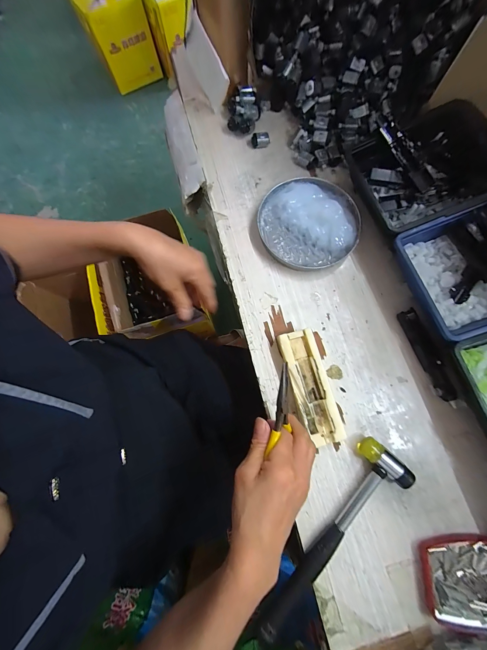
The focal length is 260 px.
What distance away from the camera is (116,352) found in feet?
1.384

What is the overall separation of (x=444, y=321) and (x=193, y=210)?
16.10 inches

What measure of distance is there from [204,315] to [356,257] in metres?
0.426

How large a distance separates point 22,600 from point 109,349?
0.307 m

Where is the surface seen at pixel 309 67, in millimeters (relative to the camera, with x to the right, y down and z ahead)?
(99, -387, 392)

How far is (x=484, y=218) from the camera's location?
307mm

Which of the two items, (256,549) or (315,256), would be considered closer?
(256,549)

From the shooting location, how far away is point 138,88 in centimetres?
133.1

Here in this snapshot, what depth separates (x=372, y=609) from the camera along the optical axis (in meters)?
0.283

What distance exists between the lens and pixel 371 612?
0.283 m

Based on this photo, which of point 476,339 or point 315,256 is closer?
point 476,339

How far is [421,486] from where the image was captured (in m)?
0.317

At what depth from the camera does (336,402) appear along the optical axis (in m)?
0.334

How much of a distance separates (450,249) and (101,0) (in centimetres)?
166.1

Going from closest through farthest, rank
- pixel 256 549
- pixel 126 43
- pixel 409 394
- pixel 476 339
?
pixel 256 549
pixel 476 339
pixel 409 394
pixel 126 43

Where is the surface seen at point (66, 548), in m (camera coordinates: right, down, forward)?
(-0.120, 0.152, 0.178)

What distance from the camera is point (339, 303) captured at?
1.204 ft

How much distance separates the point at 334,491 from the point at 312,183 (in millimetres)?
419

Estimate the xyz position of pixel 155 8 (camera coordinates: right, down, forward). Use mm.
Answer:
(-370, -1323, 1094)

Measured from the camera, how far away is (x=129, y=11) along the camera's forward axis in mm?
1100

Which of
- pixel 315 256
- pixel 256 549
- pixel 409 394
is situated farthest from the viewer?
pixel 315 256

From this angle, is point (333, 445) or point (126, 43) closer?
point (333, 445)

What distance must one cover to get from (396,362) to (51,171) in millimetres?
1670
